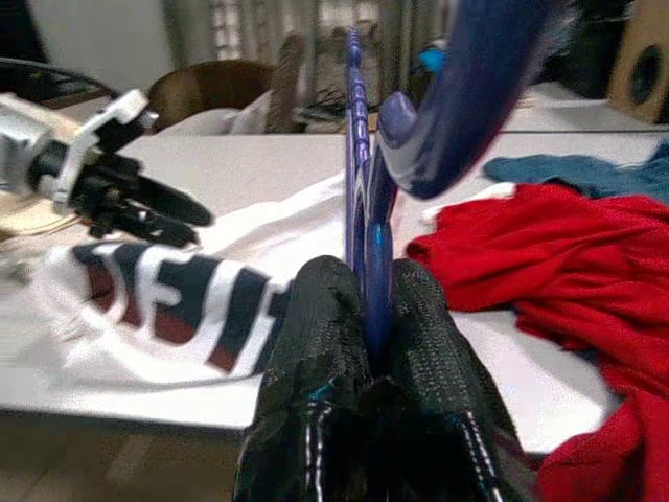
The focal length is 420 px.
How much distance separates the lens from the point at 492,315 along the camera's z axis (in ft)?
1.103

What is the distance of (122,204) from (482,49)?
0.352 m

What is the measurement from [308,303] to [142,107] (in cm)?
31.0

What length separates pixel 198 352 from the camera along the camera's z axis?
305 mm

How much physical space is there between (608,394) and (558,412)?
0.038 metres

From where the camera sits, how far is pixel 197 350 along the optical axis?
305 millimetres

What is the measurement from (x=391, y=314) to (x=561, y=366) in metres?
0.268

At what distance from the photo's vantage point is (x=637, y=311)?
29.1 centimetres

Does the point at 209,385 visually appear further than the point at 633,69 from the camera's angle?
No

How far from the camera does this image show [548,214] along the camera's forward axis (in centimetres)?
35.9

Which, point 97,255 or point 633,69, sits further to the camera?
point 633,69

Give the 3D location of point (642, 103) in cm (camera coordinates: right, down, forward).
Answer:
(61.1, -29.5, 84.0)

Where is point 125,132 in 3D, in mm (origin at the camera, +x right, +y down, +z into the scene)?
(-155, -90, 321)

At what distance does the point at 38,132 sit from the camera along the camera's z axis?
329 mm

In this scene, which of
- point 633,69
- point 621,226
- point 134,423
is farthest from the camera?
point 633,69

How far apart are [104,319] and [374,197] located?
31.0cm

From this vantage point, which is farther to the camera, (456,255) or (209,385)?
(456,255)

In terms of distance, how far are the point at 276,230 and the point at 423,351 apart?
1.385 ft

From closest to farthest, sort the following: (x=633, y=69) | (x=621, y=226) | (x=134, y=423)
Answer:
(x=134, y=423) < (x=621, y=226) < (x=633, y=69)

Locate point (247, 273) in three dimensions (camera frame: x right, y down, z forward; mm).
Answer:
(-59, 15, 295)

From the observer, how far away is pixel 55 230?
0.499 m

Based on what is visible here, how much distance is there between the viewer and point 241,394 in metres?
0.281

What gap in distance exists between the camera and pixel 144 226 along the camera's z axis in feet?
1.142
